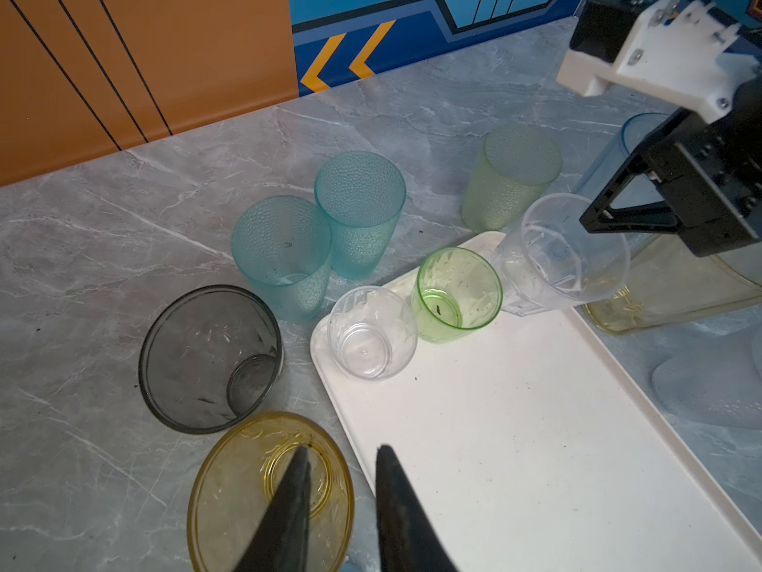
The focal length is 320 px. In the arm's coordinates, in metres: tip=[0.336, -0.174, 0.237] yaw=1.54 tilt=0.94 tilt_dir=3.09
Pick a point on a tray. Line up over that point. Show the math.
Tray: at (558, 479)
Going straight down, the gripper lands at: (337, 463)
Error right in the image ≈ 0.203 m
Error up in the image ≈ -0.015 m
Image right, in the arm's axes = (cos(yaw), sin(yaw)) = (cos(1.54), sin(1.54)) = (0.031, 1.000)
Image up, in the arm's axes = (-sin(yaw), cos(yaw)) = (-1.000, 0.031)
Move = error right × image right + error up × image up = 0.203 × (0.031, 1.000) + (-0.015) × (-1.000, 0.031) = (0.021, 0.203) m
New position = tip + move = (0.336, -0.174) + (0.021, 0.203) = (0.357, 0.029) m
Distance to move = √(0.021² + 0.203²) = 0.204 m
Lined up to begin with (within 0.02 m)? 0.204 ≥ 0.02, so no
